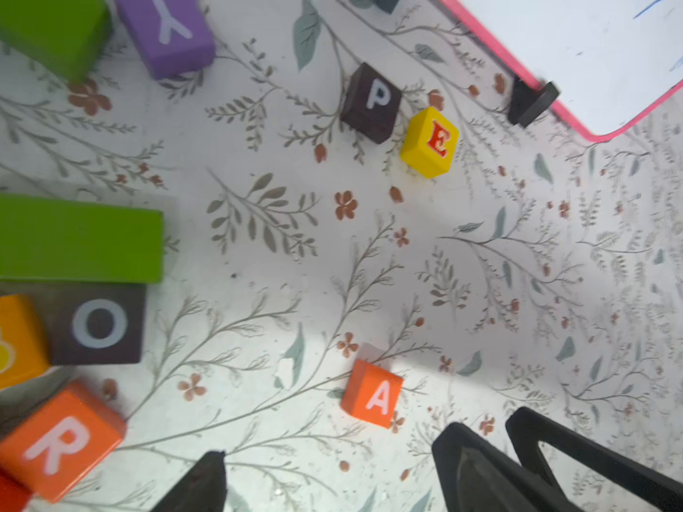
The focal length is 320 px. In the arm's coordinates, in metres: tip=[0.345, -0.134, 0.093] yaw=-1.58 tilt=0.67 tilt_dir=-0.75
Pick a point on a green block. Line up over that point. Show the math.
Green block: at (28, 238)
Going straight down, the gripper lands at: (266, 381)
Error right in the picture ≈ -0.095 m
Error up in the picture ≈ 0.068 m
Picture right, in the arm's axes = (cos(yaw), sin(yaw)) = (cos(-1.58), sin(-1.58)) = (-0.009, -1.000)
Picture up, in the arm's axes = (-sin(yaw), cos(yaw)) = (1.000, -0.009)
Move = error right × picture right + error up × picture up = -0.095 × (-0.009, -1.000) + 0.068 × (1.000, -0.009) = (0.069, 0.094) m
New position = tip + move = (0.345, -0.134) + (0.069, 0.094) = (0.414, -0.040) m
Length of the move = √(0.069² + 0.094²) = 0.117 m
Lined up before the move (within 0.02 m)? 0.117 ≥ 0.02, so no
